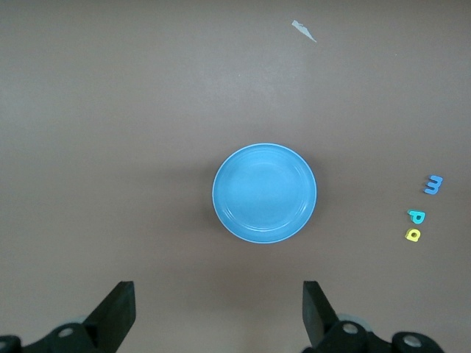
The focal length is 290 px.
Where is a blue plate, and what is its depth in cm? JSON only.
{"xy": [263, 187], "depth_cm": 55.5}
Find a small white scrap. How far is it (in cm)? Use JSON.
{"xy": [299, 26], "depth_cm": 49.9}
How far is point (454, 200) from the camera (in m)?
0.558
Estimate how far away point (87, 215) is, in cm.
58.3
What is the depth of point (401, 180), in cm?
55.2
